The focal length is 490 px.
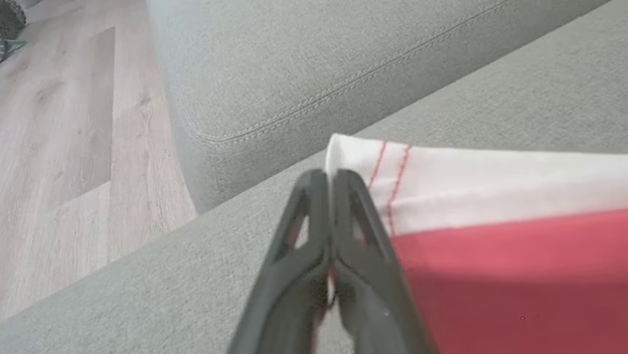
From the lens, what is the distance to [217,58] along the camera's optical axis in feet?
1.75

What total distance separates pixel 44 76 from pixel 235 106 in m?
1.71

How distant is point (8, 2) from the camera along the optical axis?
8.223 ft

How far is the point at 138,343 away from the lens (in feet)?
0.83

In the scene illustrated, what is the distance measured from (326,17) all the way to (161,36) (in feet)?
1.09

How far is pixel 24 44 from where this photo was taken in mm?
2323

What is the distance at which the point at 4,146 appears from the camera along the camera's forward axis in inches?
58.15

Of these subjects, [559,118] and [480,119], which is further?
[480,119]

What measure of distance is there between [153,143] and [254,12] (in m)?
0.69

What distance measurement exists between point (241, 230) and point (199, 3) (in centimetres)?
49.5

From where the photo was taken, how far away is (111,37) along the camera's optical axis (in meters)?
1.92

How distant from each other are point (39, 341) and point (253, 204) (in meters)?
0.15

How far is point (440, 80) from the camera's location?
455mm

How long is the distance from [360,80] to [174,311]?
272 millimetres

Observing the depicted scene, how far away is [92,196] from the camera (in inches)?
43.04

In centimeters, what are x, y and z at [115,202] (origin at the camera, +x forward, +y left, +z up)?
(104.4, 41.9, -5.3)

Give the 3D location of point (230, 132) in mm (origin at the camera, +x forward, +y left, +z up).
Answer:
(455, 78, 42)

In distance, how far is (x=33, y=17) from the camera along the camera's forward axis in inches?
107.27

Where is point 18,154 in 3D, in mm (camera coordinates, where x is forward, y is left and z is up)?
(1397, 845, 65)
